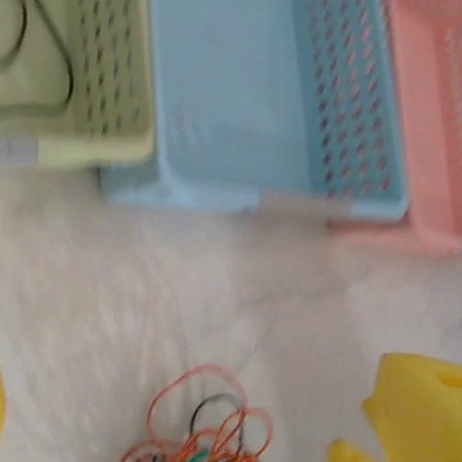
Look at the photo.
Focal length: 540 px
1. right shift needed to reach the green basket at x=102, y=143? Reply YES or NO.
NO
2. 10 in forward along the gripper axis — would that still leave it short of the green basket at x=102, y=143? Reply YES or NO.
NO
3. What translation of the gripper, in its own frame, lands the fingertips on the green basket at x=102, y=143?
left 1.5 in / down 0.9 in / forward 6.4 in
